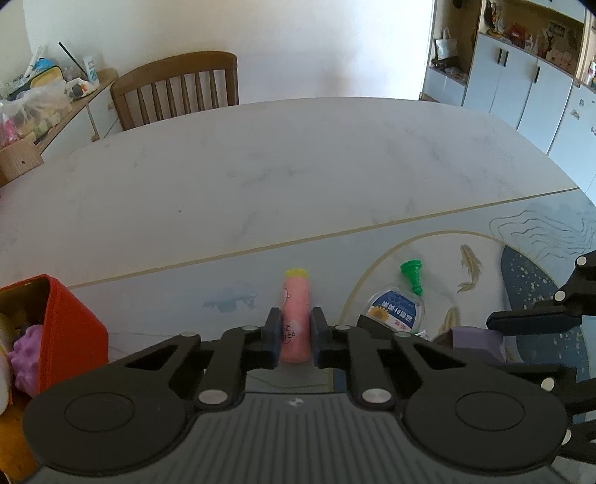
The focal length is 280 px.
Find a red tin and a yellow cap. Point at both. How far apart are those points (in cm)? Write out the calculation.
Red tin: pixel (69, 331), depth: about 11.5 cm
Yellow cap: pixel (297, 273), depth: about 17.5 cm
Difference in the image plane: about 13.5 cm
Depth difference = 17.5 - 11.5 = 6.0 cm
Total distance = sqrt(difference in the image plane^2 + depth difference^2) = sqrt(13.5^2 + 6.0^2) = 14.8 cm
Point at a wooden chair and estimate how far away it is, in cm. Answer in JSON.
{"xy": [180, 64], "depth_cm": 73.2}
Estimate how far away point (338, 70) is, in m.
0.952
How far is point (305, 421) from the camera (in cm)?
5.0
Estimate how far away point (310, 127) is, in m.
0.341
